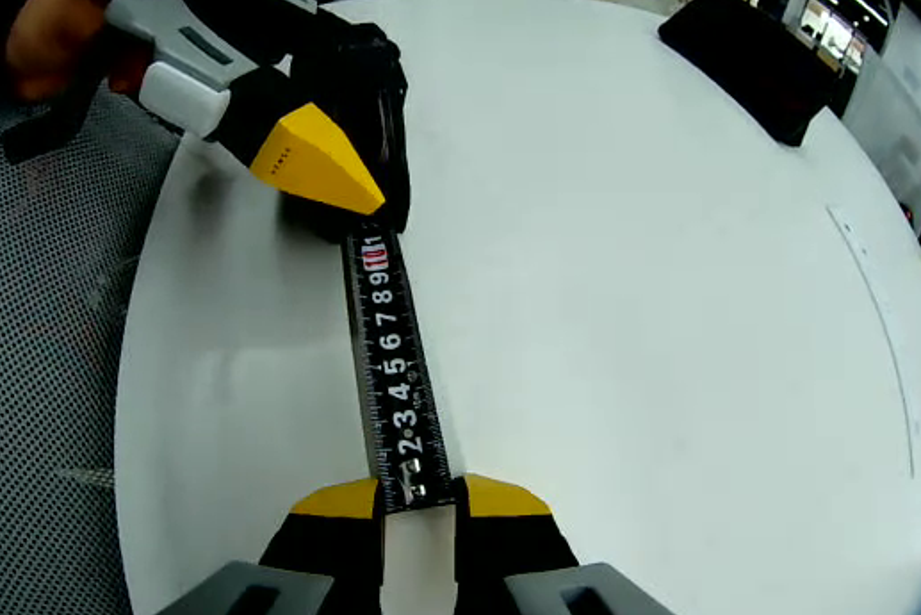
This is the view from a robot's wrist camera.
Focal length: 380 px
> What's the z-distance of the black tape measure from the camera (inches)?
4.5 in
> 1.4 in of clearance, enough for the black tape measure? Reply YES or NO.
YES
